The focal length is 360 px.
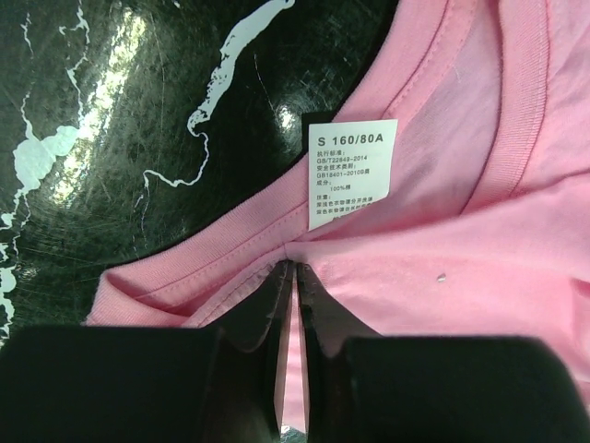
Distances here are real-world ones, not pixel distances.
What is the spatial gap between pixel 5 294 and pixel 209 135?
10.0 centimetres

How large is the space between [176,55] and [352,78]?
56mm

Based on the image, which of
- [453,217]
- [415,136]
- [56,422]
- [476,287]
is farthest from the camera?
[476,287]

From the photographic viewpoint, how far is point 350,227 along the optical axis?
0.471ft

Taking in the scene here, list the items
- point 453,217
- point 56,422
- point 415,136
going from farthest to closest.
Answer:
point 453,217 → point 415,136 → point 56,422

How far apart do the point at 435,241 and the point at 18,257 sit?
0.163 m

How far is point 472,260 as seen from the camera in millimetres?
170

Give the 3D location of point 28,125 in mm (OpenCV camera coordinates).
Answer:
(-81, -30, 107)

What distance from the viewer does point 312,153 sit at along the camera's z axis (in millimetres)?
123

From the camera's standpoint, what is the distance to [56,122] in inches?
4.26

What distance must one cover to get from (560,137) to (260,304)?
0.138m

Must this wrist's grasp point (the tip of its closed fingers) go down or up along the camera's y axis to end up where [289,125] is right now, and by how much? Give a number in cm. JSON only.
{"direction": "up", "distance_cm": 5.3}

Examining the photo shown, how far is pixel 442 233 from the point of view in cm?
15.4

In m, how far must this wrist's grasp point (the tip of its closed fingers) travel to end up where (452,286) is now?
0.084

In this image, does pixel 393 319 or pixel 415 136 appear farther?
pixel 393 319

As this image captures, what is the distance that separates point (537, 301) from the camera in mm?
196

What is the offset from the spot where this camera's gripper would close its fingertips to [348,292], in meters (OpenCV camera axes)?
(0.026, 0.011, 0.016)

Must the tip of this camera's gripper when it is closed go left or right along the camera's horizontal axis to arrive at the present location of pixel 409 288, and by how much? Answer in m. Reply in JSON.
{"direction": "right", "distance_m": 0.056}

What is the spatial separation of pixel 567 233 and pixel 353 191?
11.3 cm

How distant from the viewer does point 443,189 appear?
5.78 inches

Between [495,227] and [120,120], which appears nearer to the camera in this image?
[120,120]

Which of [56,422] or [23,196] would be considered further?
[23,196]

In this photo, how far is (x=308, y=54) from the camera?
0.112 metres

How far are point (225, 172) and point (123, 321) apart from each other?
0.075 metres

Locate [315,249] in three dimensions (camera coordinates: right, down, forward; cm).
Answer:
(0.8, 1.0, 14.4)

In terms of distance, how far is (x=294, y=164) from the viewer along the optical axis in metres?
0.130

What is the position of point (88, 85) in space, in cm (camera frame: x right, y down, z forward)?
(-6.1, -4.1, 10.5)
